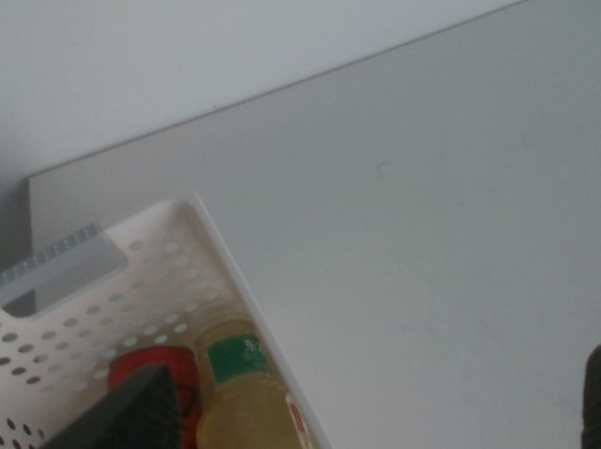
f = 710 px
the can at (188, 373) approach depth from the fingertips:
282 mm
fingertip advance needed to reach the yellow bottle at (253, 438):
226 mm
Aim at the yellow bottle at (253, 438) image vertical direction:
down
